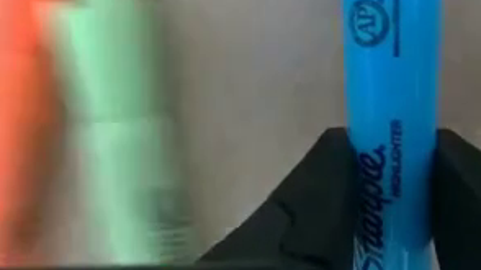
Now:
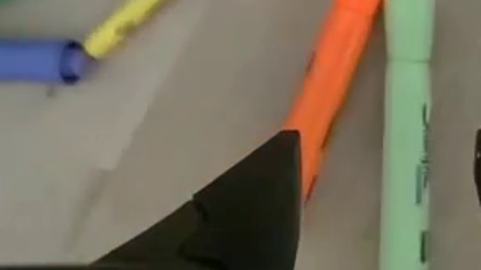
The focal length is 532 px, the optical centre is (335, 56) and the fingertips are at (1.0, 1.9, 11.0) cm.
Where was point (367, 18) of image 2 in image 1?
[25, 53]
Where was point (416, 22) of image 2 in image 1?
[107, 53]
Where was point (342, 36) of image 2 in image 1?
out of view
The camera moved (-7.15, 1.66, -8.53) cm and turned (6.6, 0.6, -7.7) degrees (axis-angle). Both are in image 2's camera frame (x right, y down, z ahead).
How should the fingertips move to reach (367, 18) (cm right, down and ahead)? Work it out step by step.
Same point in image 1: (25, 53)
Lens distortion: small
Corrected for the turn = (25, 53) rotated by (-6.6, -0.6, 7.7) degrees = (16, 72)
Parallax in x = 16 − 367 = -351 px
Pixels from centre = 16 − 335 = -319 px
Depth = (focal length × move right − pixels from centre × move ahead) ÷ parallax = (532 × (-7.15) − (-319) × (-8.53)) ÷ (-351) = (-3803.8 − 2721.07) ÷ (-351) = -6524.87 ÷ (-351) = 18.6 cm
Right of the camera = (x − centre x) × depth ÷ focal length = (367 − 335) × 18.6 ÷ 532 = 1.1 cm
Down from the camera = (y − centre y) × depth ÷ focal length = (18 − 56) × 18.6 ÷ 532 = -1.3 cm
Offset = (right, down, depth) − fingertips = (1.1, -1.3, 18.6) − (1.0, 1.9, 11.0) = (0.1, -3.2, 7.6) cm
Between the fingers? no
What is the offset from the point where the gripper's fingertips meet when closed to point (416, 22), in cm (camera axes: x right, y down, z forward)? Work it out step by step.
Same point in image 1: (107, 53)
Lens distortion: small
Corrected for the turn = (107, 53) rotated by (-6.6, -0.6, 7.7) degrees = (98, 83)
Parallax in x = 98 − 416 = -318 px
Pixels from centre = 98 − 335 = -237 px
Depth = (focal length × move right − pixels from centre × move ahead) ÷ parallax = (532 × (-7.15) − (-237) × (-8.53)) ÷ (-318) = (-3803.8 − 2021.61) ÷ (-318) = -5825.41 ÷ (-318) = 18.3 cm
Right of the camera = (x − centre x) × depth ÷ focal length = (416 − 335) × 18.3 ÷ 532 = 2.8 cm
Down from the camera = (y − centre y) × depth ÷ focal length = (22 − 56) × 18.3 ÷ 532 = -1.2 cm
Offset = (right, down, depth) − fingertips = (2.8, -1.2, 18.3) − (1.0, 1.9, 11.0) = (1.8, -3.1, 7.3) cm
Between the fingers? no
